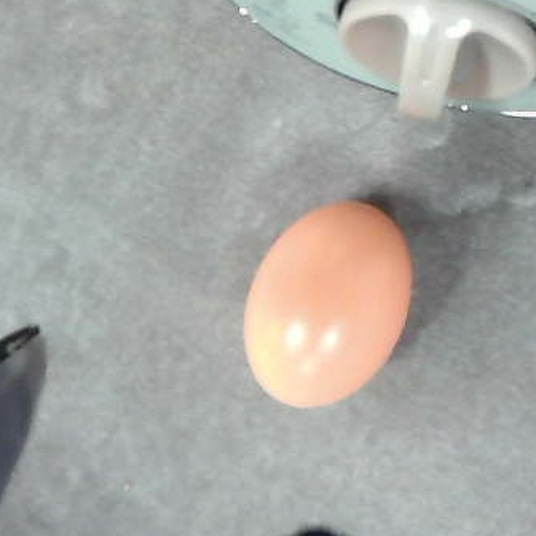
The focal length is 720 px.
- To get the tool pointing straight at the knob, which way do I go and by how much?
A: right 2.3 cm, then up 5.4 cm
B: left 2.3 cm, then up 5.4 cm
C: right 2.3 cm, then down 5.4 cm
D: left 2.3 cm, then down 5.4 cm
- A: right 2.3 cm, then up 5.4 cm
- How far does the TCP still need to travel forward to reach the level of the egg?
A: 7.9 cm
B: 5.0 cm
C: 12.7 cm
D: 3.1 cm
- B: 5.0 cm
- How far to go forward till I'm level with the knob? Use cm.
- 1.0 cm.
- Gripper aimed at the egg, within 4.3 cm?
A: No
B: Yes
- B: Yes
